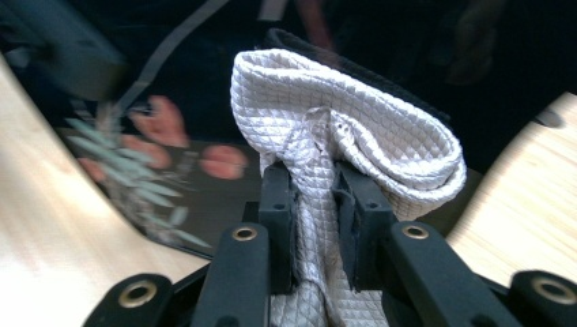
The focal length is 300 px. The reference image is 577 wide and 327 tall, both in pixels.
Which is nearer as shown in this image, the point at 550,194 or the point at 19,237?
the point at 19,237

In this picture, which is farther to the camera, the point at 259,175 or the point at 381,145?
the point at 259,175

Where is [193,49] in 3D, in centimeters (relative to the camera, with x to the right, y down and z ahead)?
(-3.2, -3.8, 10.0)

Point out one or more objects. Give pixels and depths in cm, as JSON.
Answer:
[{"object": "cloth", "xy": [347, 123], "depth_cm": 8.8}, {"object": "tray", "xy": [170, 184], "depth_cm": 14.2}]

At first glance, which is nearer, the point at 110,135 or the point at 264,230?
the point at 264,230

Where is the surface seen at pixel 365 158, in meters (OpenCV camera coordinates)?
(0.023, -0.001, 0.089)

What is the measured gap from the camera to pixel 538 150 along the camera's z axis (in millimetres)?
283

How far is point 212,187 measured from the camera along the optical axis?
135 millimetres

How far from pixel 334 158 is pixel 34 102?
136 mm

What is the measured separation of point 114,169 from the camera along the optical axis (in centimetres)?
14.6

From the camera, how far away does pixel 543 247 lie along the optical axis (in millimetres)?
213

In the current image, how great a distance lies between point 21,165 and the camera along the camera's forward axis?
19.4cm

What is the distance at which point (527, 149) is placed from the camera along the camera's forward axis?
0.925 feet

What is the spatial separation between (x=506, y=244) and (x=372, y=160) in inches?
7.40

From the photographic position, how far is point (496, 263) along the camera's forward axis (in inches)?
7.83

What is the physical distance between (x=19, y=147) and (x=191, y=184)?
15.6cm

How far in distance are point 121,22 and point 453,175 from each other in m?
0.120

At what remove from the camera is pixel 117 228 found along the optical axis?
6.99 inches
